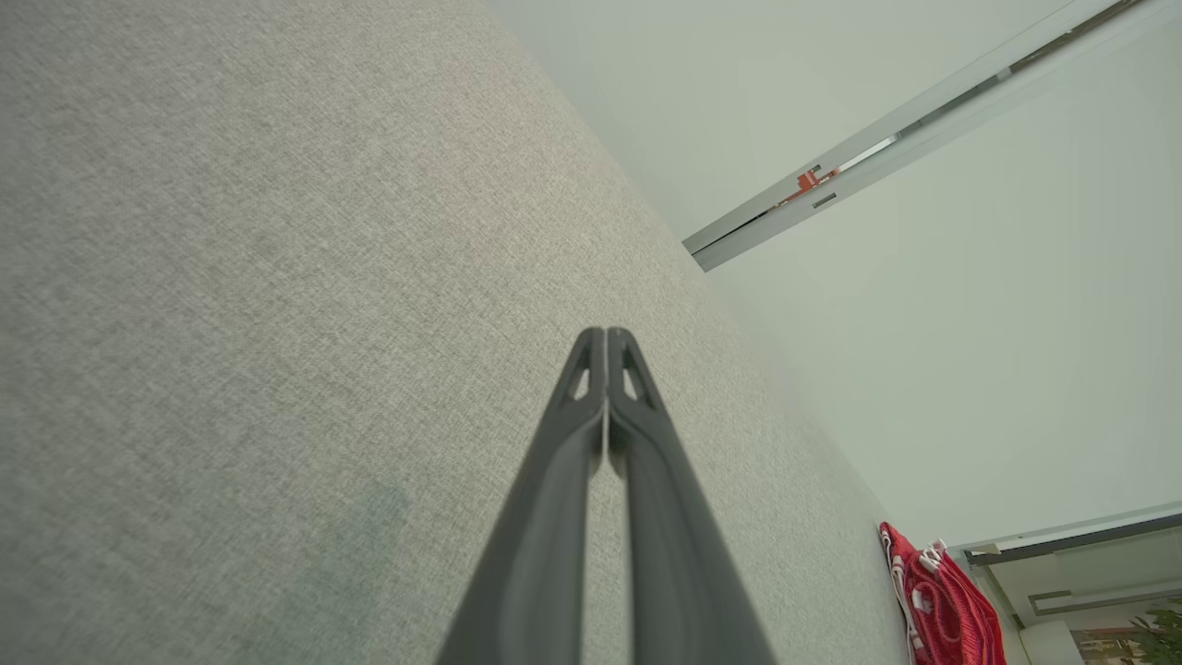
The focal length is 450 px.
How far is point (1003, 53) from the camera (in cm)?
52.5
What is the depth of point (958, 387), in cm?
80.4
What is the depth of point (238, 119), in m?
0.159
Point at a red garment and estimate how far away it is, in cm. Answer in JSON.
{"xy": [954, 626], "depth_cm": 41.5}
